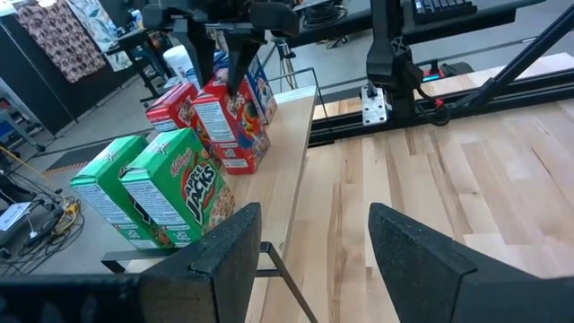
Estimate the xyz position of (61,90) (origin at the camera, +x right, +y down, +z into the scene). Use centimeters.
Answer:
(-362.7, -117.7, 456.4)

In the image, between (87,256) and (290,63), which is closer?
(290,63)

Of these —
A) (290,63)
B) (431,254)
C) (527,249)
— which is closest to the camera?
(431,254)

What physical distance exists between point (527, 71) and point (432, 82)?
0.183m

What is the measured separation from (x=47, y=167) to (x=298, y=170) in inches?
176.09

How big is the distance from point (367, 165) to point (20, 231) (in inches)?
125.67

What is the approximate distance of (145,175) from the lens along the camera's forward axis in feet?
0.783

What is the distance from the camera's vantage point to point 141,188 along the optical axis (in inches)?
9.76

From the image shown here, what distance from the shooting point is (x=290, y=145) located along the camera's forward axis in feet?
1.409

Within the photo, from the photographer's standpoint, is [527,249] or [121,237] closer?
[527,249]

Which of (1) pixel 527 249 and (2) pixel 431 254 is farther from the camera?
(1) pixel 527 249

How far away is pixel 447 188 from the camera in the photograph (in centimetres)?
46.0

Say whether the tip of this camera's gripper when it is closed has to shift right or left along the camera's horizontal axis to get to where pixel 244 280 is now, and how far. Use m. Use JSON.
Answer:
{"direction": "left", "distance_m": 0.023}

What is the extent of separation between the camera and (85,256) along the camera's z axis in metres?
2.038

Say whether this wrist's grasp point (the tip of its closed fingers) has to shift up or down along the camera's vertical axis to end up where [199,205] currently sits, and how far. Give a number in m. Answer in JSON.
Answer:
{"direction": "down", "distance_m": 0.022}

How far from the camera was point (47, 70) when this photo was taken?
4394 mm

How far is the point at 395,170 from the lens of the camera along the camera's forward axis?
0.527 meters

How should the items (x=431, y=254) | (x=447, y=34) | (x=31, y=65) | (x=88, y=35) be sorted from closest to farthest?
(x=431, y=254) < (x=447, y=34) < (x=31, y=65) < (x=88, y=35)

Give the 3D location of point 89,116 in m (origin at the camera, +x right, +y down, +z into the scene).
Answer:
(-3.403, -0.816, 4.885)

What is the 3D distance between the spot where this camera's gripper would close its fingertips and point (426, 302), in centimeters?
4.8

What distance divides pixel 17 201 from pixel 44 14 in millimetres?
3315

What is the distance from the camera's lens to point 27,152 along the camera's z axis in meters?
4.142

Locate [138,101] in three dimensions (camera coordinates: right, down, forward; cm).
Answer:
(-238.6, -98.6, 456.1)

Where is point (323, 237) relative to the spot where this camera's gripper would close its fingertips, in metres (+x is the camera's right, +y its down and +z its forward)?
(0.044, 0.098, 0.356)

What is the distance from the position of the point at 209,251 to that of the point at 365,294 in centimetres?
36.1

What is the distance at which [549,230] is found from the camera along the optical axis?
0.361 metres

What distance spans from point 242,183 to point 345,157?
0.279 metres
